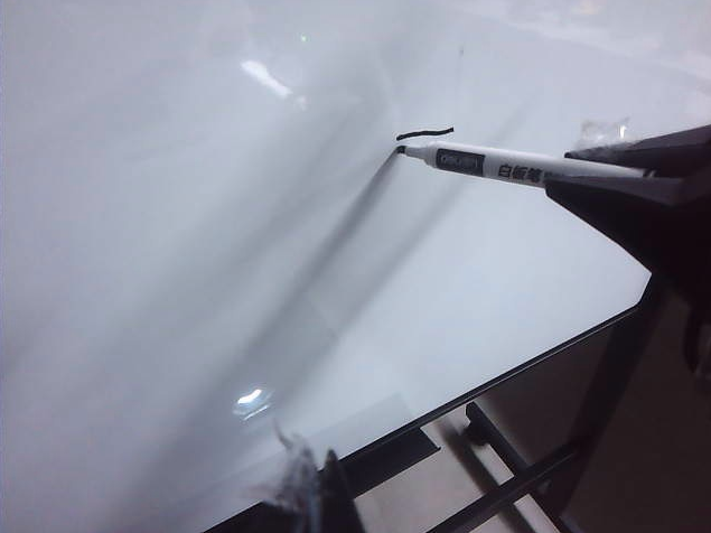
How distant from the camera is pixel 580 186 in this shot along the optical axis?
218 millimetres

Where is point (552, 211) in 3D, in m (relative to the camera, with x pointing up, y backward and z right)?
(0.045, -0.409, 0.159)

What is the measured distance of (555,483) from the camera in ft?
3.24

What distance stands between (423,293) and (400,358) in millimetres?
69

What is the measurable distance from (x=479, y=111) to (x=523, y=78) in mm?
35

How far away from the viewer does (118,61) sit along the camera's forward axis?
20.5 centimetres

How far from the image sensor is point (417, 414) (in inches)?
19.63

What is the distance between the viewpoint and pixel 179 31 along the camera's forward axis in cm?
21.0

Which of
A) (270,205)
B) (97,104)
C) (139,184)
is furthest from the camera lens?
(270,205)

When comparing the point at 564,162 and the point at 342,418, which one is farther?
the point at 342,418

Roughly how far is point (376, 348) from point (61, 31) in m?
0.29

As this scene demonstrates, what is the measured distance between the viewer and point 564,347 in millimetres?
571

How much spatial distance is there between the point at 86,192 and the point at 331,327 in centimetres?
18.3

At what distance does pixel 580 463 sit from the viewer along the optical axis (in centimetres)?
89.8

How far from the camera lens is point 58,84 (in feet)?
0.66

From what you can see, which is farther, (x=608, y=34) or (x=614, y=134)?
(x=608, y=34)

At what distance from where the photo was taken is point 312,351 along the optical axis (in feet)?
1.19

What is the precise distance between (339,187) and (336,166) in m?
0.01

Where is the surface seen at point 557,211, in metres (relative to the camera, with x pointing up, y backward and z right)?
(0.045, -0.413, 0.164)

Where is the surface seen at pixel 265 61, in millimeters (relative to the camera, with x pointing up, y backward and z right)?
(93, -232, -41)

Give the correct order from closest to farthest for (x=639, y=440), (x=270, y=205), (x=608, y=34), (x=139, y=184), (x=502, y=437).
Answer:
1. (x=139, y=184)
2. (x=270, y=205)
3. (x=608, y=34)
4. (x=639, y=440)
5. (x=502, y=437)

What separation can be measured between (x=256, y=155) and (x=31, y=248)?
109 mm

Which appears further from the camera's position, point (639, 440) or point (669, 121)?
point (639, 440)
